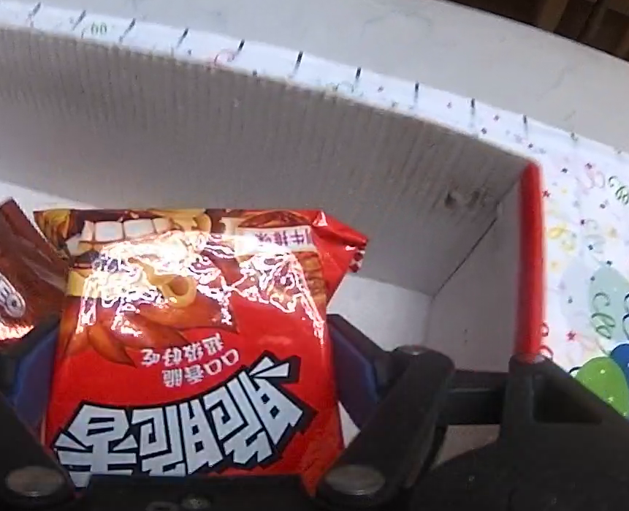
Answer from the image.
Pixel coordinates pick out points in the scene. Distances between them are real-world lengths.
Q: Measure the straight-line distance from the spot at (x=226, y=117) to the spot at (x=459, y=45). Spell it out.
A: Twenty-four centimetres.
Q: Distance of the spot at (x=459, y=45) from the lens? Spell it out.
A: Thirty-six centimetres.
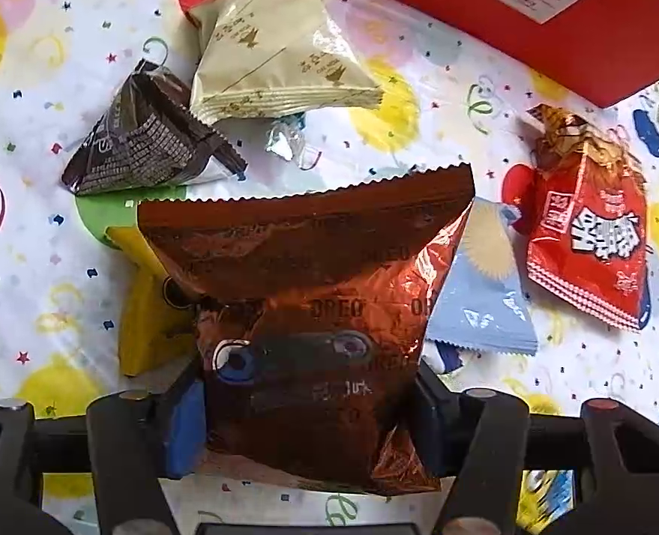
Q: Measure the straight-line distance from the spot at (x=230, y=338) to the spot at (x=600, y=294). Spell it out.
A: Twenty-three centimetres.
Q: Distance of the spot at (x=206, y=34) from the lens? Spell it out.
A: Twenty-one centimetres.
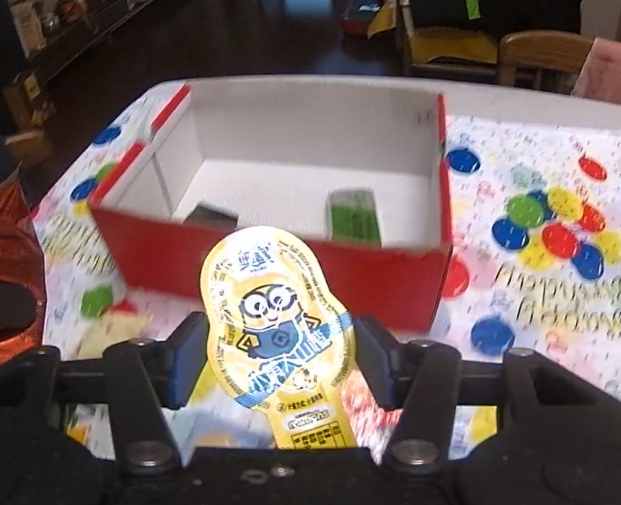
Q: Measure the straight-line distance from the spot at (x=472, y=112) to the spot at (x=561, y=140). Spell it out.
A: Thirteen centimetres.
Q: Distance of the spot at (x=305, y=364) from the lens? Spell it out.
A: Fourteen centimetres.
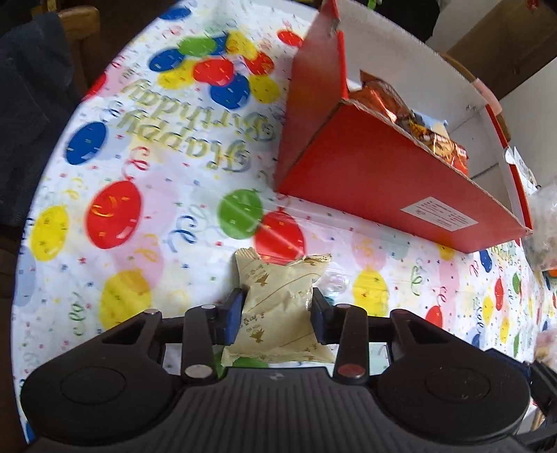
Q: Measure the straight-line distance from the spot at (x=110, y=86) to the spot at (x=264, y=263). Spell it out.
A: Twenty-two centimetres.
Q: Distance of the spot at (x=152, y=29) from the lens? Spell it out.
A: Twenty-two centimetres.
